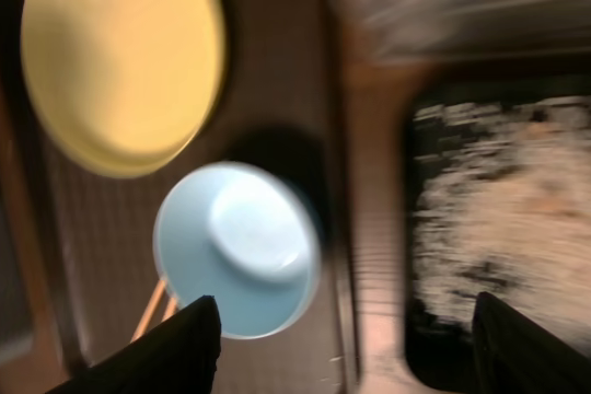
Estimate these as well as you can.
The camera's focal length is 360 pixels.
Input: Does the hand have to go higher or lower in its camera image to point at the yellow plate at (125, 56)?
Output: In this camera frame, the fingers aim at the yellow plate at (125, 56) once they move up.
Input: Quick check: fingertips to the yellow plate at (125, 56), along the approach axis, how far?
Output: Only counting the approach direction, the yellow plate at (125, 56) is forward of the fingertip plane by 23.4 centimeters.
Input: How far do I need to slide sideways to line up with the yellow plate at (125, 56)?
Output: The off-center distance of the yellow plate at (125, 56) from the gripper centerline is 17.6 centimeters left.
